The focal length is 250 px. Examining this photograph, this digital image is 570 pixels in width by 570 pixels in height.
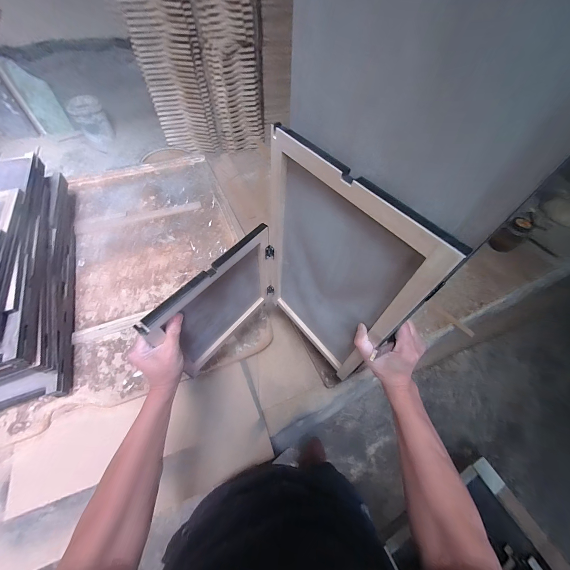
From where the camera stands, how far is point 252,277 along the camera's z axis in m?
0.553

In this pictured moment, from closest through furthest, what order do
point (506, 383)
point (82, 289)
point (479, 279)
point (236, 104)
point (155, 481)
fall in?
1. point (155, 481)
2. point (82, 289)
3. point (479, 279)
4. point (506, 383)
5. point (236, 104)

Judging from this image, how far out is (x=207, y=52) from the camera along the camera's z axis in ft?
6.093

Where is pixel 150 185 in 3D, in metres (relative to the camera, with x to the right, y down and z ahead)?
(-0.564, -0.416, 1.058)

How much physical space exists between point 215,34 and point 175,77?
0.643 m

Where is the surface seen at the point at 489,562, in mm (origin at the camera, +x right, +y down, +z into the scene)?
(245, 333, 303)

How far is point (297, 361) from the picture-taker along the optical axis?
0.759 m

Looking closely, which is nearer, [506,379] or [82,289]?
[82,289]

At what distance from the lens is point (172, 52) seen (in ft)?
6.765

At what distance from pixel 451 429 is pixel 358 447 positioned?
460 mm

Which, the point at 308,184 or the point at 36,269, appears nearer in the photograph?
the point at 308,184

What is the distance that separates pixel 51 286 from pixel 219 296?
1.734ft

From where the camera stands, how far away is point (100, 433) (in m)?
0.629

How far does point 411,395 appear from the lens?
40.7 centimetres

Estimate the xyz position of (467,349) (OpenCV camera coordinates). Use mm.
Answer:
(1060, 376, 1472)

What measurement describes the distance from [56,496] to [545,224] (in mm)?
1858

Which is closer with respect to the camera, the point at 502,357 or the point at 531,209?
the point at 531,209

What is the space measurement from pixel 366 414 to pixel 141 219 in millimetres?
1362

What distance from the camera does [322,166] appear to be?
325 mm

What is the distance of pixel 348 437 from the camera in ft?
4.074

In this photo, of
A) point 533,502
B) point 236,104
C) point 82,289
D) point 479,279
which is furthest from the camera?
point 236,104

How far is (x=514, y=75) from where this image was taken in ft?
0.528

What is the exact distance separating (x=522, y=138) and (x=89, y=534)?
562 millimetres
